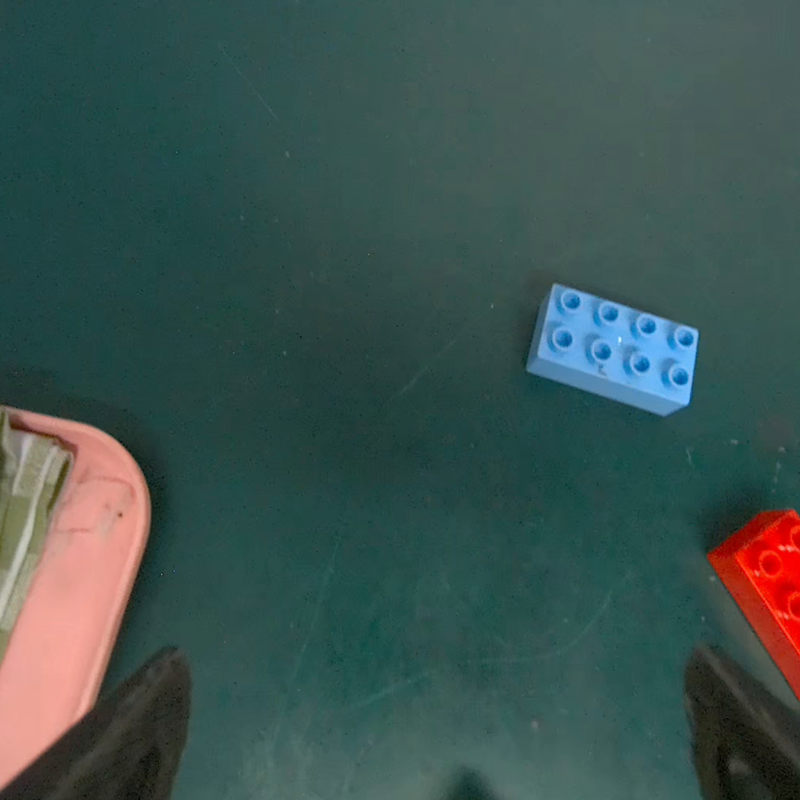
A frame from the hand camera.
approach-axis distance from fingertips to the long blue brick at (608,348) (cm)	13.0
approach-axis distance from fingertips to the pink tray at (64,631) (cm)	6.2
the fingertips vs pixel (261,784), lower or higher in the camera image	higher
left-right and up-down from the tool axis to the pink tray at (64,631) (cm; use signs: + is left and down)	(+12.6, +6.0)
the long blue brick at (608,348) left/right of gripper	right
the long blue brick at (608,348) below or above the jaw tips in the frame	above
